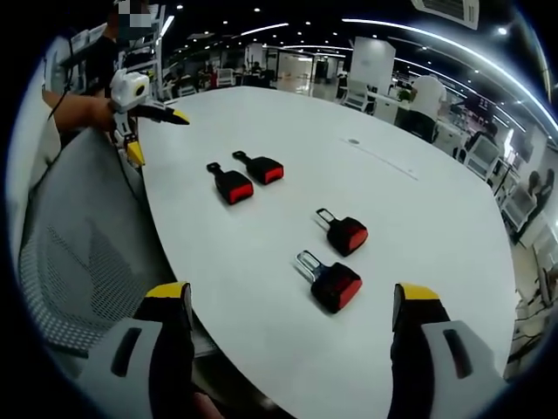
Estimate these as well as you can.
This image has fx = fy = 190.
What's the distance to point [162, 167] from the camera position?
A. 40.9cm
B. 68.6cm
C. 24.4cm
A.
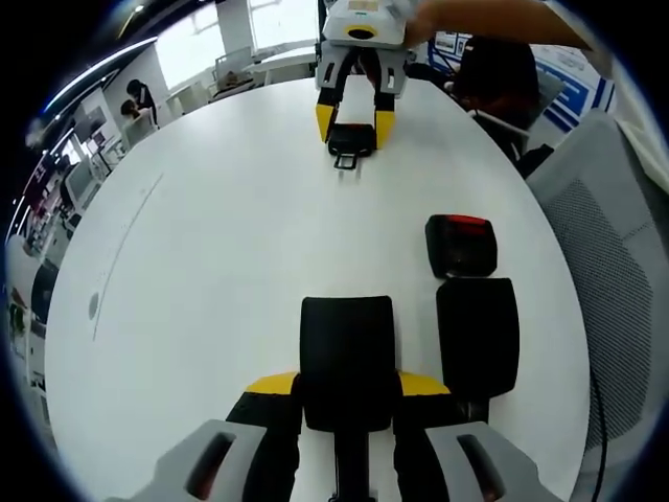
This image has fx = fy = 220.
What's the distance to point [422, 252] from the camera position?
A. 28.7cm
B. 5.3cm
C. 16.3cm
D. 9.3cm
C.
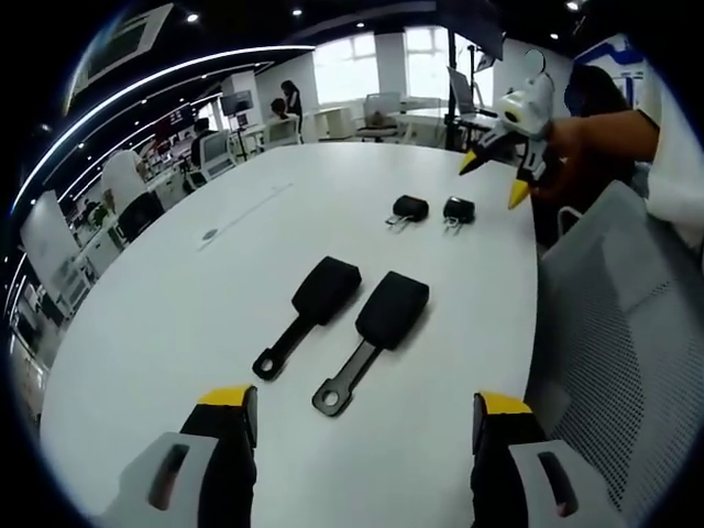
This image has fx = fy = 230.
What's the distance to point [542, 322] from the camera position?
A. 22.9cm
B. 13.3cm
A.
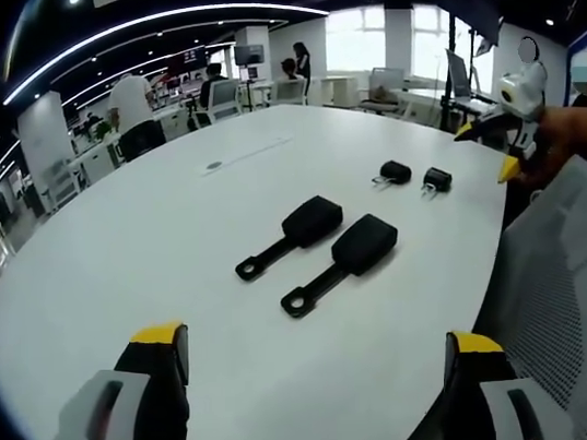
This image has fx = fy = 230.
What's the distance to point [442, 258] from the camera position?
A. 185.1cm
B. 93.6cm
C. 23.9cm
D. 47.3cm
C.
